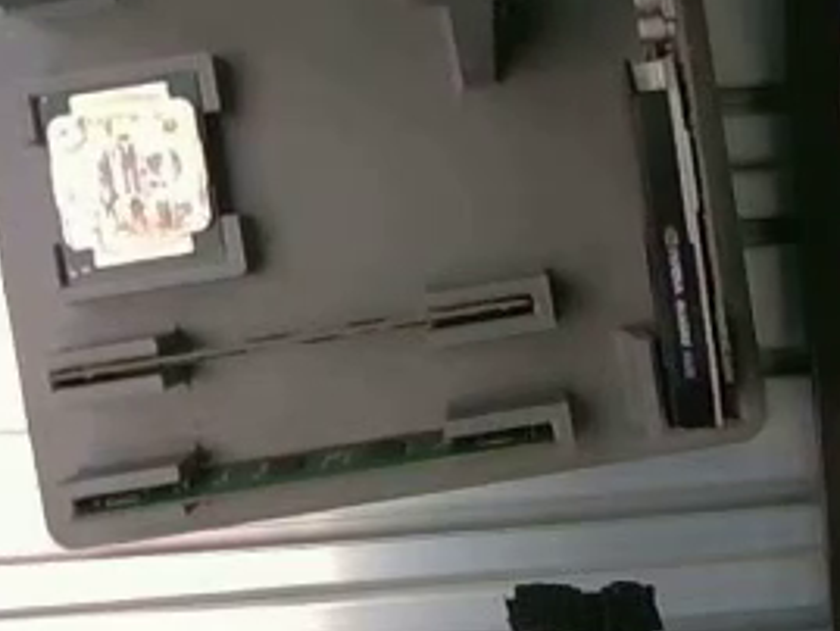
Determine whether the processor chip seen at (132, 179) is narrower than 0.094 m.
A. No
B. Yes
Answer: B. Yes
